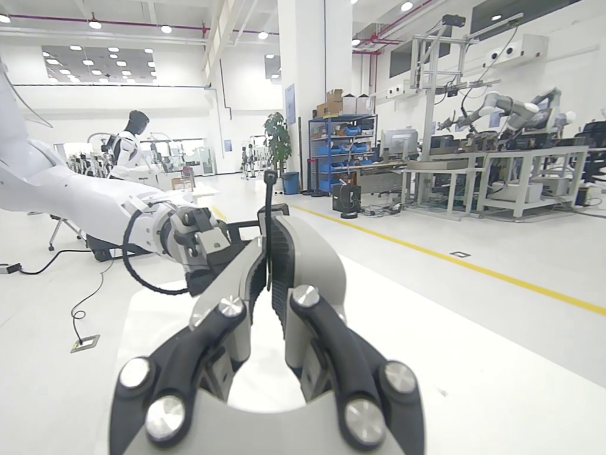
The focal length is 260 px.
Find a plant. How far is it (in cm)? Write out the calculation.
Position in the image: (277, 136)
Edges: (274, 113), (283, 173)
Size in pixels = sqrt((283 - 274)^2 + (173 - 113)^2) = 61 px
Actual size: about 127.3 cm
Depth = focal length * actual size / size in pixels = 260 * 127.3 / 61 = 542.6 cm
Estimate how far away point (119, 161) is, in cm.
264.2
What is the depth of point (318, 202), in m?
4.804
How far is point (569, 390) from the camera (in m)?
0.326
